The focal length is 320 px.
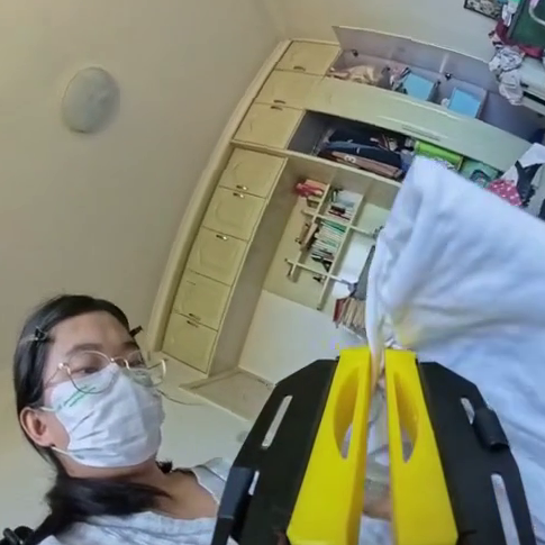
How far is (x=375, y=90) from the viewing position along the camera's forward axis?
2.534 m

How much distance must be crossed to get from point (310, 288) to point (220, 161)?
1456 millimetres

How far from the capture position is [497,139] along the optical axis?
2048 millimetres

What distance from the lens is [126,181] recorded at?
226.4 cm

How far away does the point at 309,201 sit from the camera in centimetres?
312.8

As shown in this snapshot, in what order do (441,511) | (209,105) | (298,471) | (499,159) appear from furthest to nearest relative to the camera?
(209,105) > (499,159) > (298,471) > (441,511)

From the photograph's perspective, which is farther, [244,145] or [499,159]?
[244,145]

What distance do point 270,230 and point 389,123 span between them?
139.8 cm

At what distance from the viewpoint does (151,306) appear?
9.557ft

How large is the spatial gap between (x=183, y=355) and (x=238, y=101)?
2.409 m

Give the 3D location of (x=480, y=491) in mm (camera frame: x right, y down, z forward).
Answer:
(43, 46, 46)

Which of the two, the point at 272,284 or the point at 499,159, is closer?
the point at 499,159

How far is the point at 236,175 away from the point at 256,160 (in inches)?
8.85

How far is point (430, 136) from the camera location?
2.292 meters

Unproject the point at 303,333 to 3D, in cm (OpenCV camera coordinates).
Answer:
(30.2, 59.4, 312.3)

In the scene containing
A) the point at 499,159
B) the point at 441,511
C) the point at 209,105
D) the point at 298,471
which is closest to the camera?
the point at 441,511

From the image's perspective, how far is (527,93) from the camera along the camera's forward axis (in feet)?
4.726

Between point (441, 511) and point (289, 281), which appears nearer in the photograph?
point (441, 511)

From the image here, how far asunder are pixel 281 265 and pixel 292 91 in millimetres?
1661

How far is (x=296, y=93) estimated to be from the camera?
110.41 inches

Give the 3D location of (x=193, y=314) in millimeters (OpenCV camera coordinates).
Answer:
(-742, 357, 3005)

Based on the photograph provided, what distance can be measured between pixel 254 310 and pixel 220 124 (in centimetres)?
181.8

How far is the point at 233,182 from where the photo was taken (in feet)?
9.721
